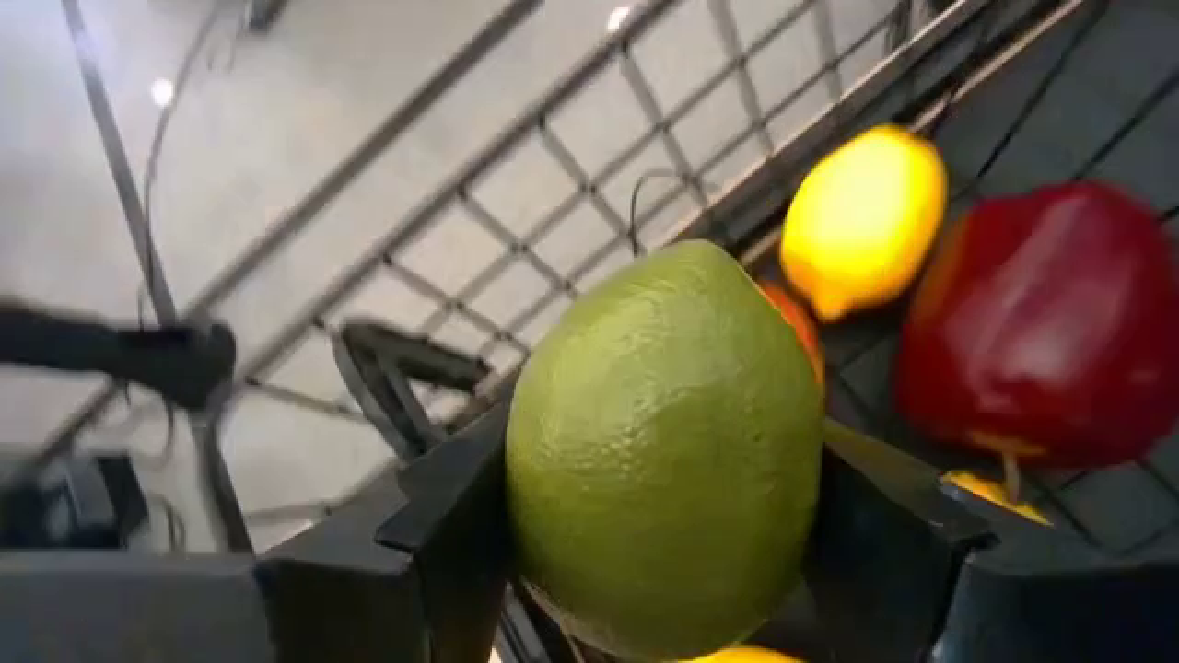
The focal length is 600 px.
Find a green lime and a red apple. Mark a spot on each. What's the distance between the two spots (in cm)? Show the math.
Green lime: at (665, 442), depth ≈ 7.3 cm
Red apple: at (1047, 323), depth ≈ 15.9 cm
Gap in the image plane ≈ 11.4 cm
Depth gap = 15.9 - 7.3 = 8.6 cm
Straight-line distance = √(gap in the image plane² + depth gap²) = √(11.4² + 8.6²) = 14.3 cm
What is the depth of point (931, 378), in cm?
17.8
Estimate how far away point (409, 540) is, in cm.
6.1
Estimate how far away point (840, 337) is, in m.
0.230
